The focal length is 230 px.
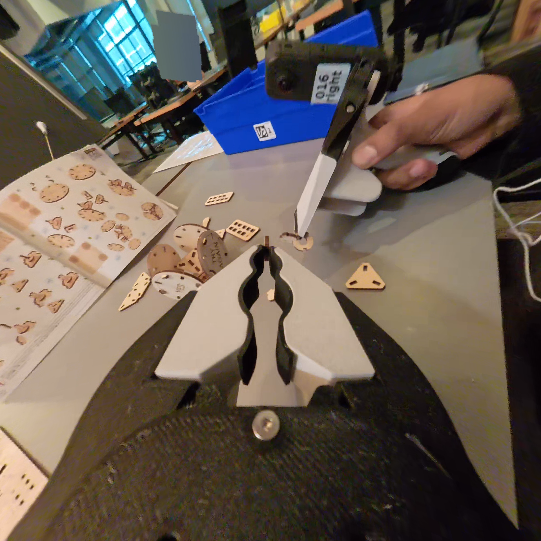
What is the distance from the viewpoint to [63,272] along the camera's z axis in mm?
325

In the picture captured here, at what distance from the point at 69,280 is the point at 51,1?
752.5 centimetres

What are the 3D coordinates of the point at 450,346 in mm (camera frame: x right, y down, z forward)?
(111, 47, 140)

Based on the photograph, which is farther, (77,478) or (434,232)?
(434,232)

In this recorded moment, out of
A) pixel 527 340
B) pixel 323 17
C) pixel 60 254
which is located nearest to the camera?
pixel 527 340

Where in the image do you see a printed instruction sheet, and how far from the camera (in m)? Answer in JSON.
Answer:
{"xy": [58, 234], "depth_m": 0.325}

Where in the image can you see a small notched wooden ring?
(303,242)

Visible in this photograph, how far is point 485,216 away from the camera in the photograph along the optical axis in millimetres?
184

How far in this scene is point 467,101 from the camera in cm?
16.2

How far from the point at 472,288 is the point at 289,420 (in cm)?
17.1

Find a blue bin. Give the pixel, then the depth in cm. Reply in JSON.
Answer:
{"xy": [263, 111], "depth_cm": 39.0}

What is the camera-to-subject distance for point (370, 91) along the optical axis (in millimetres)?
193

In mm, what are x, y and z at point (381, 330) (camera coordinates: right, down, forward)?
(38, 21, 78)

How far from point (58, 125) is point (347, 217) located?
48.6 centimetres

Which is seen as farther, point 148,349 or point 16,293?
point 16,293

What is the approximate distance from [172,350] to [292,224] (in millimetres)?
228

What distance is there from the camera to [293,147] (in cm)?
41.4

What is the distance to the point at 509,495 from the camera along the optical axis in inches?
3.89

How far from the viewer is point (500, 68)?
0.533 ft

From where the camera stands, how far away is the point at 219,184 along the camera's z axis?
440 millimetres
